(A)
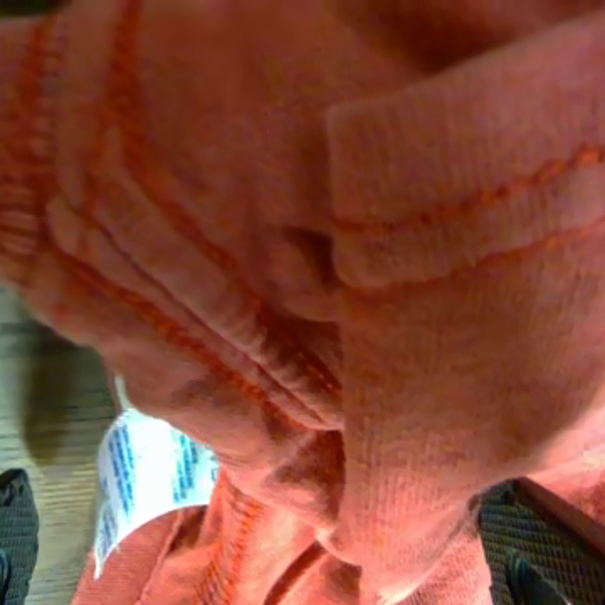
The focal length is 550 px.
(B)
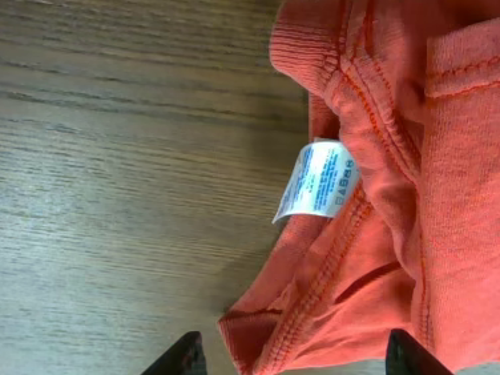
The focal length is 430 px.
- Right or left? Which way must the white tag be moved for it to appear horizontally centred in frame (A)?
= right
